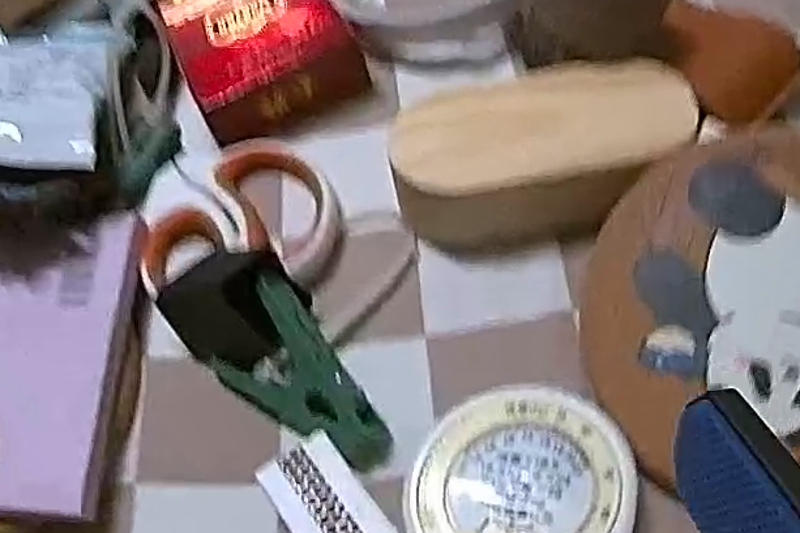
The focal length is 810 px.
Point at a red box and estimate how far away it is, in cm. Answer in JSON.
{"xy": [260, 38], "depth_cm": 26.6}
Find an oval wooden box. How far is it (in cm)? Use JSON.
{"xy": [539, 141], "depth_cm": 20.8}
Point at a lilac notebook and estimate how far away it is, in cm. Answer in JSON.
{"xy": [45, 387], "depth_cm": 20.7}
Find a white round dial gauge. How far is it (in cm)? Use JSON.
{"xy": [522, 486], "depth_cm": 16.2}
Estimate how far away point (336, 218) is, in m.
0.232
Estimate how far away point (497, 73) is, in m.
0.260
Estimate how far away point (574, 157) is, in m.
0.203
